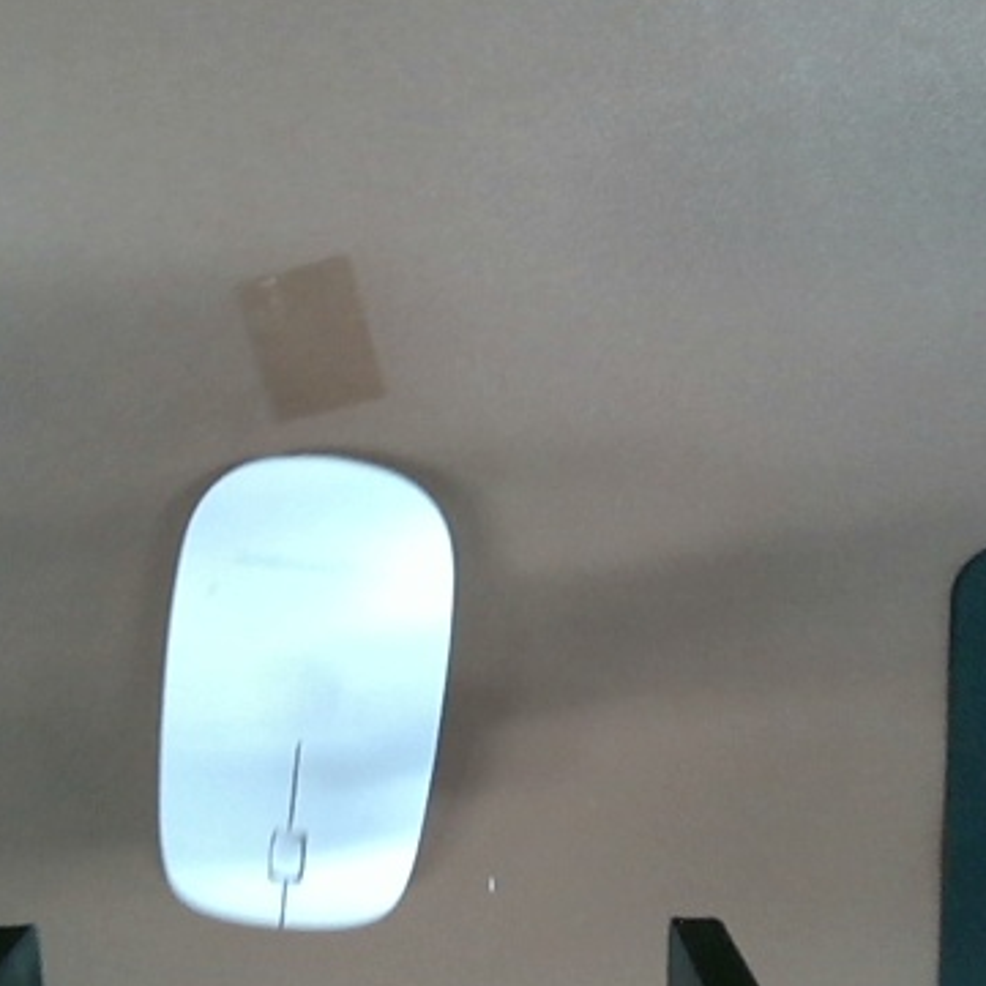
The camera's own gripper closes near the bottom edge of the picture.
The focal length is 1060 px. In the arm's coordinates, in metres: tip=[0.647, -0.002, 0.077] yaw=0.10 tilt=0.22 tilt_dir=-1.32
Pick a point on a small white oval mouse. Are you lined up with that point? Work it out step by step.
Small white oval mouse: pixel (312, 610)
Going straight down, the gripper lands at: (367, 729)
Gap right in the picture ~ -0.010 m
Gap up in the picture ~ 0.027 m
Picture right, in the arm's axes = (cos(yaw), sin(yaw)) = (cos(0.10), sin(0.10)) = (0.995, 0.100)
Picture up, in the arm's axes = (-sin(yaw), cos(yaw)) = (-0.100, 0.995)
Move = gap right * picture right + gap up * picture up = -0.010 * (0.995, 0.100) + 0.027 * (-0.100, 0.995) = (-0.013, 0.026) m
Goal = tip + move = (0.647, -0.002) + (-0.013, 0.026) = (0.634, 0.024) m
Length of the move = sqrt((-0.013)**2 + 0.026**2) = 0.029 m
Lined up (within 0.02 m)? 0.029 >= 0.02, so no
